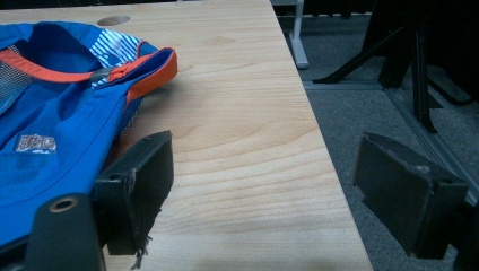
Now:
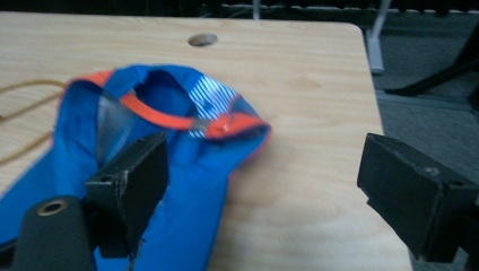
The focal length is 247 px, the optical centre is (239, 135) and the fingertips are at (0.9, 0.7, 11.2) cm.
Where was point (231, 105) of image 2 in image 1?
[137, 52]
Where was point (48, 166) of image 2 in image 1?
out of view
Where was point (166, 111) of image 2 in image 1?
[65, 72]
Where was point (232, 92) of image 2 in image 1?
[137, 39]
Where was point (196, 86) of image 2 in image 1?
[97, 40]
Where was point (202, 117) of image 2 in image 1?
[105, 68]
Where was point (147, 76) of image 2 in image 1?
[34, 32]
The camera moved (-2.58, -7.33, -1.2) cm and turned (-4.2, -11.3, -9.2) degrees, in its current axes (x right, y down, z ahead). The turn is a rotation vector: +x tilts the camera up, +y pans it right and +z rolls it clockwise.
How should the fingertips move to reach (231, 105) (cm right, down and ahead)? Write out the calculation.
In image 1: (137, 52)
Lens distortion: small
With the camera's turn undone = (137, 52) rotated by (4.2, 11.3, 9.2) degrees = (203, 25)
Shift in y = 25 - 105 = -80 px
Pixels from centre = 25 - 135 = -110 px
Depth = (focal length * move down - pixels from centre * move ahead) / shift = (247 * (-7.33) - (-110) * (-1.2)) / (-80) = (-1810.51 - 132) / (-80) = -1942.51 / (-80) = 24.3 cm
Right of the camera = (x - centre x) * depth / focal length = (231 - 239) * 24.3 / 247 = -0.8 cm
Down from the camera = (y - centre y) * depth / focal length = (105 - 135) * 24.3 / 247 = -3.0 cm
From the fingertips = (right, down, depth) - fingertips = (-0.8, -3.0, 24.3) - (0.9, 0.7, 11.2) = (-1.7, -3.7, 13.1) cm
Would the fingertips close on that exact spot? no
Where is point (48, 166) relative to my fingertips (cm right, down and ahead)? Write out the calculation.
In image 1: out of view, so can't triangulate
Depth: about 22.8 cm
Right of the camera: about -17.9 cm
Down from the camera: about 2.9 cm
From the fingertips = (right, down, depth) - fingertips = (-17.9, 2.9, 22.8) - (0.9, 0.7, 11.2) = (-18.8, 2.2, 11.6) cm
Would the fingertips close on that exact spot? no
